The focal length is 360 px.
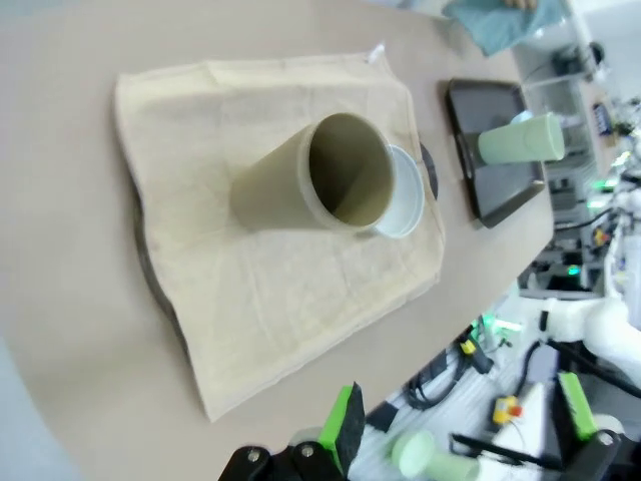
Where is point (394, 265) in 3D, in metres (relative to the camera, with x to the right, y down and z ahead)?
(0.105, 0.027, 0.506)

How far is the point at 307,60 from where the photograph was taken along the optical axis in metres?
0.436

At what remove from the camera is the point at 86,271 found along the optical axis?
0.942ft

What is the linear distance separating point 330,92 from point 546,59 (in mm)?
4494

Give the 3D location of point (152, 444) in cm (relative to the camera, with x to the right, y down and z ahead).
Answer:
(-17.8, 21.1, 31.7)

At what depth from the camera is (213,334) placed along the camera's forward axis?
357mm

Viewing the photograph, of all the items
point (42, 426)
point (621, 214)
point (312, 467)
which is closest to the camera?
point (312, 467)

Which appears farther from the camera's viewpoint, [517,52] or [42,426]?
[517,52]

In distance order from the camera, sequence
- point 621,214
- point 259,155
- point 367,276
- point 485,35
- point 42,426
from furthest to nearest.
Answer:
point 621,214 → point 485,35 → point 367,276 → point 259,155 → point 42,426

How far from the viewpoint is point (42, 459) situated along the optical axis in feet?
0.788

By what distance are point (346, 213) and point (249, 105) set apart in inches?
7.22

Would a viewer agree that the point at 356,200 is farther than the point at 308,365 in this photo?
No

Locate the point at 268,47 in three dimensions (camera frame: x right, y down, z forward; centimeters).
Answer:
(-6.4, -24.6, 40.2)

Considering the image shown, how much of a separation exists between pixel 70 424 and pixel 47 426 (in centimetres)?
2.6

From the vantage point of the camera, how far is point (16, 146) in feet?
0.785

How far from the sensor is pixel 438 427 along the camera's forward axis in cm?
81.6

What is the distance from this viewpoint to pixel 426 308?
584 mm

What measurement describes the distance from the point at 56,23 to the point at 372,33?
459 mm

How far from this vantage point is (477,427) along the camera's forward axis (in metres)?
0.922

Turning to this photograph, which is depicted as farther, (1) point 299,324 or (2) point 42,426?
(1) point 299,324

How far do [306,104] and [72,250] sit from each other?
315 mm

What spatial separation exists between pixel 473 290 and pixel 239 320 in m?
0.495

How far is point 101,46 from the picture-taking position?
28.1 cm
